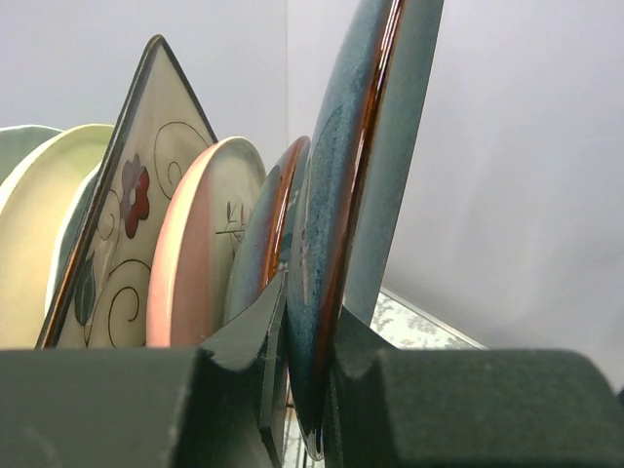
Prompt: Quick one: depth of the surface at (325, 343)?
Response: The surface at (325, 343) appears at a camera distance of 8.4 cm.

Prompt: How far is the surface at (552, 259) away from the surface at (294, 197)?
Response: The surface at (552, 259) and the surface at (294, 197) are 44.0 cm apart.

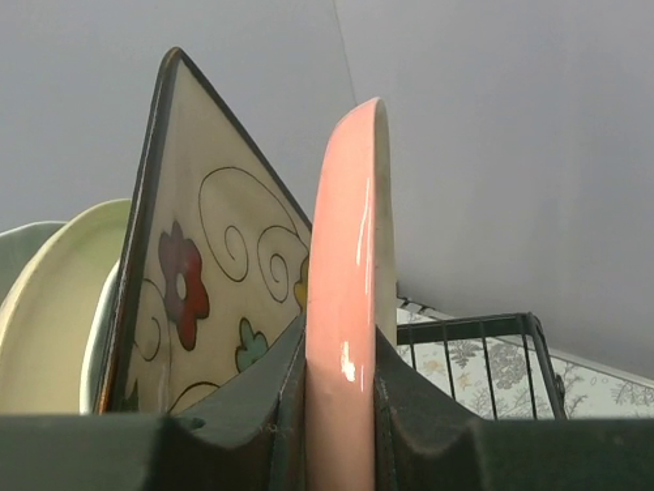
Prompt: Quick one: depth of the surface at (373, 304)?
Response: The surface at (373, 304) appears at a camera distance of 10.8 cm.

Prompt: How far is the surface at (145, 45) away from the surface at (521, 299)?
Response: The surface at (145, 45) and the surface at (521, 299) are 48.4 cm apart.

